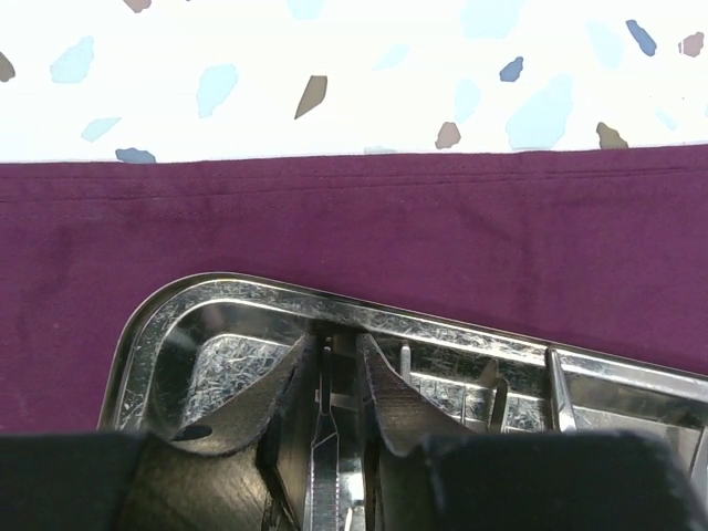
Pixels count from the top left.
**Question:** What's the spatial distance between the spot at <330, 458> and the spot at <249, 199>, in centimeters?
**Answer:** About 9.0 cm.

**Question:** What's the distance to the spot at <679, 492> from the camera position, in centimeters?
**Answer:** About 3.1 cm.

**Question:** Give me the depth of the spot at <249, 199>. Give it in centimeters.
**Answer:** About 14.7 cm.

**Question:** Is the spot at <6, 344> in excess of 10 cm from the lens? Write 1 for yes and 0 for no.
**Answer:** 1

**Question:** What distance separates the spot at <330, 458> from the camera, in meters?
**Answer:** About 0.140 m.

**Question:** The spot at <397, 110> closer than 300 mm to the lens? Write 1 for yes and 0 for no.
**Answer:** 1

